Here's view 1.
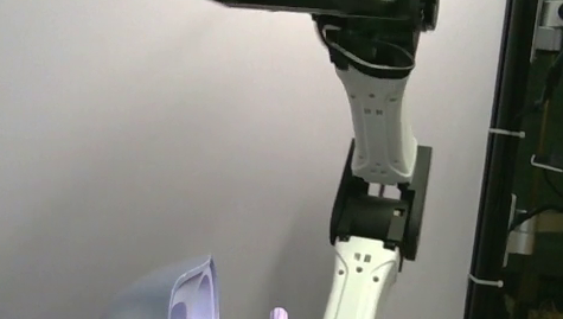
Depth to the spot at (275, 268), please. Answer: Around 706 mm
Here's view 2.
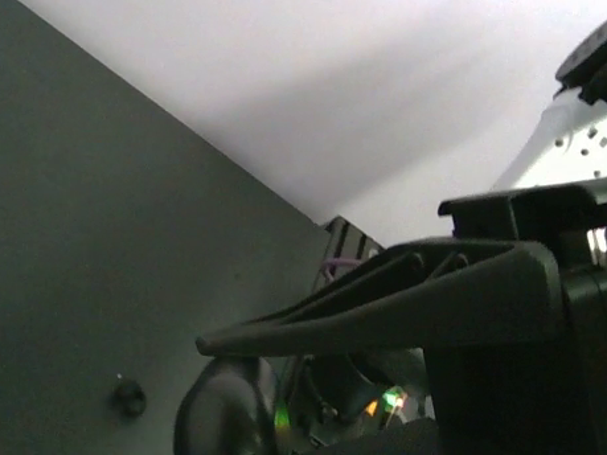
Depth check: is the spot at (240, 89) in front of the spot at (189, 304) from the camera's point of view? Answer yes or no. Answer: No
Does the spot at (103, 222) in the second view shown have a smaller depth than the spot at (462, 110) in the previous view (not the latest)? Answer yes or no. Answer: Yes
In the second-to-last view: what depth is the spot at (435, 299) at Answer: Around 724 mm
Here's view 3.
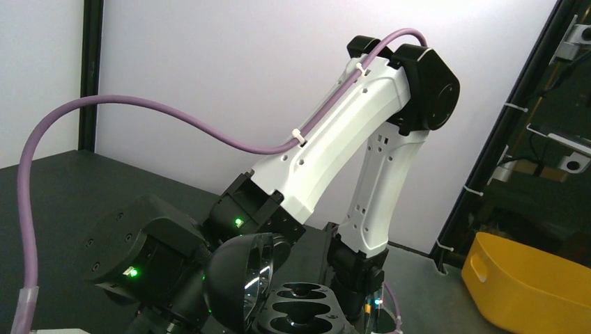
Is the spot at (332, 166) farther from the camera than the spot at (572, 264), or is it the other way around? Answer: The spot at (572, 264)
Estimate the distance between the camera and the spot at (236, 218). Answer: Around 272 mm
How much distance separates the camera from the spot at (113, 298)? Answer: Around 223 mm
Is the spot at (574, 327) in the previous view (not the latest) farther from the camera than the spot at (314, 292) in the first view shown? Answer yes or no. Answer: No
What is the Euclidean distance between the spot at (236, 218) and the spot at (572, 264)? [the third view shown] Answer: Around 838 mm
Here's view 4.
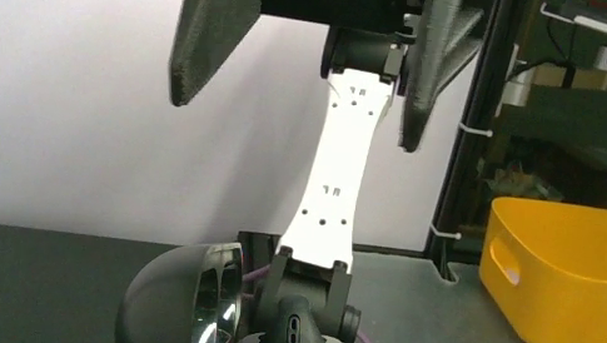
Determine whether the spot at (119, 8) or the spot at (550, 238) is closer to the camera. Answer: The spot at (119, 8)
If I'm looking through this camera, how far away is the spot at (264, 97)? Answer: Around 711 mm
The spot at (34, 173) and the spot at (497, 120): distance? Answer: Around 633 mm
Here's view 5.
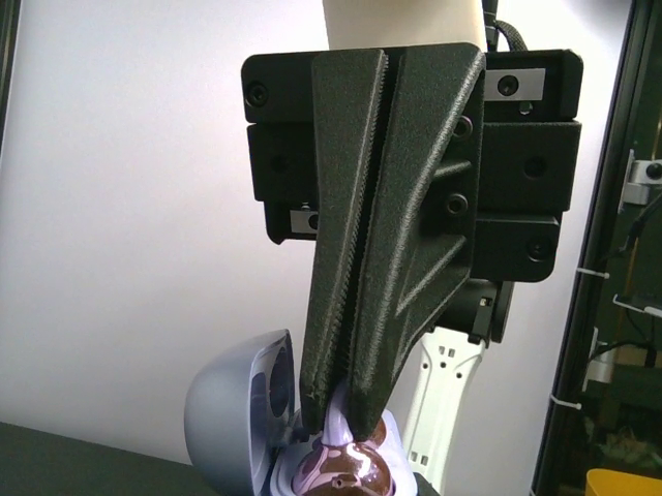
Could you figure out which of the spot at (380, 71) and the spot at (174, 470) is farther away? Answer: The spot at (174, 470)
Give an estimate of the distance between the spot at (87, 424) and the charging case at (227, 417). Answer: Around 840 mm
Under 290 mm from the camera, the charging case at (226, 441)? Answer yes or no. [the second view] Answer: Yes
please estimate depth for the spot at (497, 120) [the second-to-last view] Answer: Around 763 mm
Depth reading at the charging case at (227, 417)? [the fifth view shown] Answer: Around 74 mm
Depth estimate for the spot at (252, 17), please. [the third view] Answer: Around 692 mm
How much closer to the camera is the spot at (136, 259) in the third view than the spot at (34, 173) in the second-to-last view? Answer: 510 mm
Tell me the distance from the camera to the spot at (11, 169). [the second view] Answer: Around 492 mm
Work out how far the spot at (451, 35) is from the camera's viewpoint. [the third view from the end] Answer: Around 637 mm
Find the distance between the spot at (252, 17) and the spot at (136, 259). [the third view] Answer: Around 641 mm
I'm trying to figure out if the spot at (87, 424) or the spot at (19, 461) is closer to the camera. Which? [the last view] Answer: The spot at (19, 461)
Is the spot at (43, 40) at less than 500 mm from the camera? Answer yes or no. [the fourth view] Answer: No
